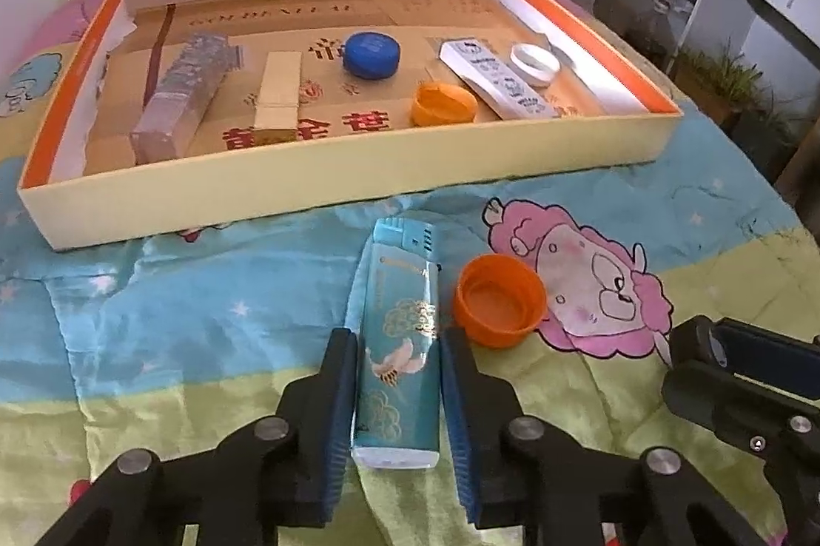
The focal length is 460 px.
If a horizontal line sweeps down the photo from its top edge, which would it touch first, the white printed packet near (499,81) or the teal lighter?
Answer: the white printed packet
If the two objects were slid sideways until they lined up along the camera's line of sight, which would block the other from view, the pale wooden block near (279,92) or the teal lighter?
Answer: the teal lighter
If a scanner moves across this frame right to left, which of the white printed packet near (499,81) or the blue cap near (371,54) gets scanned earlier?
Answer: the white printed packet
If a person looks straight into the lens, is the blue cap near (371,54) on their left side relative to the orange cap near (501,300)?
Answer: no
Which direction, right or left, must x grow across the image so that the pale wooden block near (279,92) gets a larger x than the white printed packet near (499,81)?
Answer: left
Suppose the white cap near (535,64) gets flicked horizontally so it leaves the picture as soon as possible. Does it go left or right?
Answer: right
